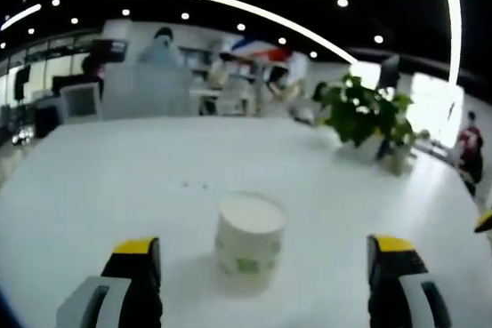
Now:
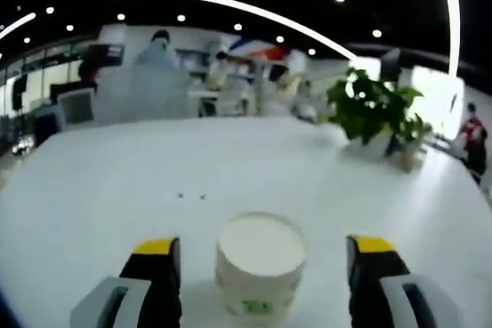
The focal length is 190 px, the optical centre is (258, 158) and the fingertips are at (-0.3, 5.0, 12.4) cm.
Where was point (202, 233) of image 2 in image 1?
[202, 219]
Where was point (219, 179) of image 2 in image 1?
[218, 173]
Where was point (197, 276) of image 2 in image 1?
[196, 252]
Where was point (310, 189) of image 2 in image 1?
[301, 186]
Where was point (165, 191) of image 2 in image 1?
[167, 184]
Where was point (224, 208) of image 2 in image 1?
[224, 198]
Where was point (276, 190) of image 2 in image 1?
[270, 185]
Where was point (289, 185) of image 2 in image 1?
[283, 181]
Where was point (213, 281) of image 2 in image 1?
[212, 252]
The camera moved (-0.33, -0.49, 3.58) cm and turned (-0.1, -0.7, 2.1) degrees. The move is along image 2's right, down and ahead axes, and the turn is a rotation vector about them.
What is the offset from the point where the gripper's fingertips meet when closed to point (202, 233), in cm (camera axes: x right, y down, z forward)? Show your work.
Match in image 1: (202, 219)
Lens distortion: too large to triangulate
Depth ≈ 20.2 cm
Right of the camera ≈ -6.6 cm
Down from the camera ≈ 8.7 cm
From the fingertips = (right, down, depth) - fingertips = (-6.6, 8.7, 20.2) - (-0.3, 5.0, 12.4) = (-6.3, 3.7, 7.8) cm
If I closed now, would that point be between the fingertips? no
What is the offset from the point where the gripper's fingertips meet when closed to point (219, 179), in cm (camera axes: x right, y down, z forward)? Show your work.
Match in image 1: (218, 173)
Lens distortion: small
With the camera's turn undone = (218, 173) rotated by (0.1, 0.7, -2.1) degrees = (221, 174)
Shift in y = 174 - 179 = -5 px, too small to triangulate
Depth ≈ 33.2 cm
Right of the camera ≈ -7.1 cm
Down from the camera ≈ 3.7 cm
From the fingertips = (right, down, depth) - fingertips = (-7.1, 3.7, 33.2) - (-0.3, 5.0, 12.4) = (-6.8, -1.3, 20.8) cm
If I closed now, would that point be between the fingertips? no
